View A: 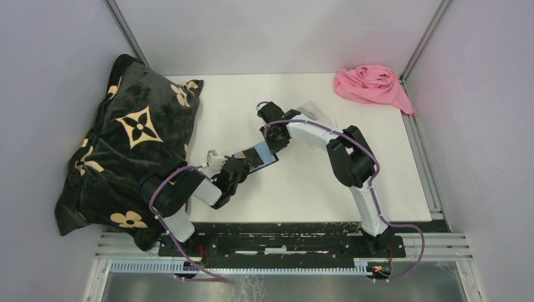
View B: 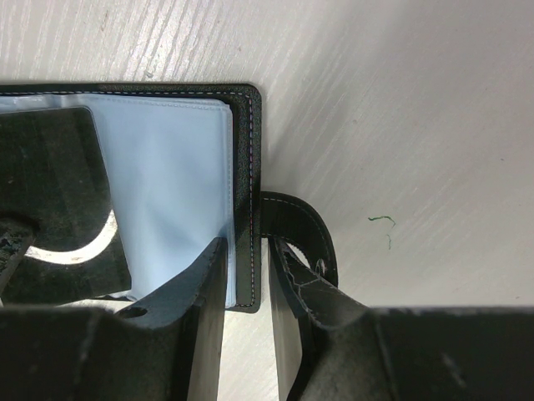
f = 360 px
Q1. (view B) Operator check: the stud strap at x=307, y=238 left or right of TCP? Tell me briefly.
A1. right

